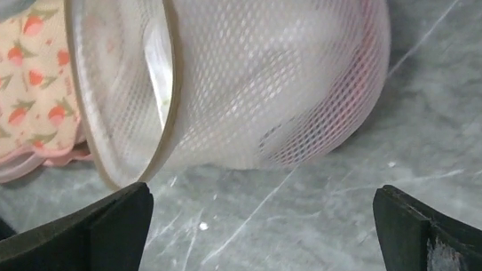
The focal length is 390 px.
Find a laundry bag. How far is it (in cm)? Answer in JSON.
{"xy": [230, 30], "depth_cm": 19.3}
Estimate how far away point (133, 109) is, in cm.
23.8
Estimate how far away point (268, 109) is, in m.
0.216
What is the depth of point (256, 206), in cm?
32.1
